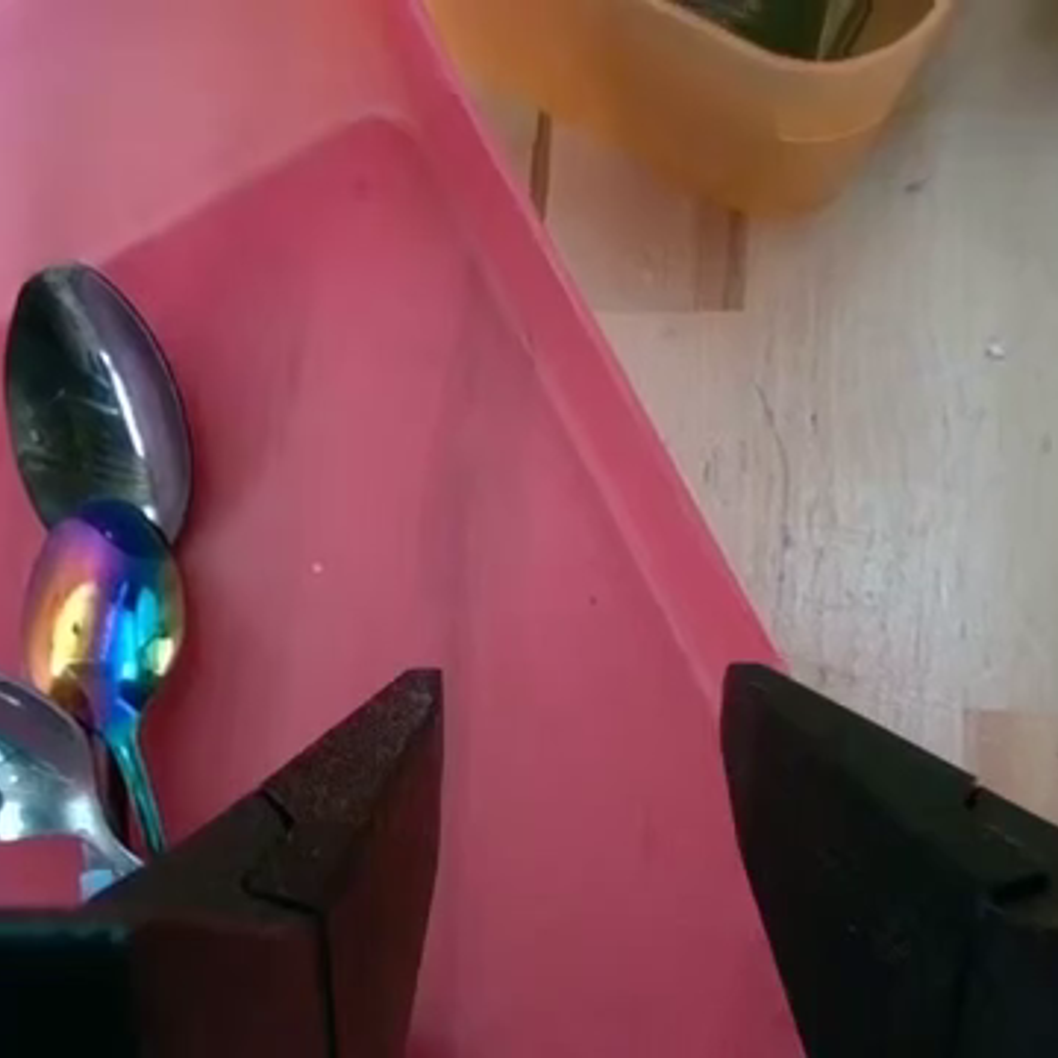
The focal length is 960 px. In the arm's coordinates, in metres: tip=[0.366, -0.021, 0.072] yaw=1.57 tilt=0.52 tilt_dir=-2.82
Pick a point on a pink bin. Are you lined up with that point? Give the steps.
Pink bin: at (401, 442)
Going straight down, the gripper lands at: (626, 690)
Offset right in the image ≈ -0.048 m
Offset up in the image ≈ 0.055 m
Image right, in the arm's axes = (cos(yaw), sin(yaw)) = (cos(1.57), sin(1.57)) = (0.001, 1.000)
Image up, in the arm's axes = (-sin(yaw), cos(yaw)) = (-1.000, 0.001)
Move = offset right · image right + offset up · image up = -0.048 · (0.001, 1.000) + 0.055 · (-1.000, 0.001) = (-0.055, -0.048) m
Goal = tip + move = (0.366, -0.021) + (-0.055, -0.048) = (0.311, -0.069) m
Length of the move = √((-0.055)² + (-0.048)²) = 0.073 m
Lined up (within 0.02 m)? 0.073 ≥ 0.02, so no
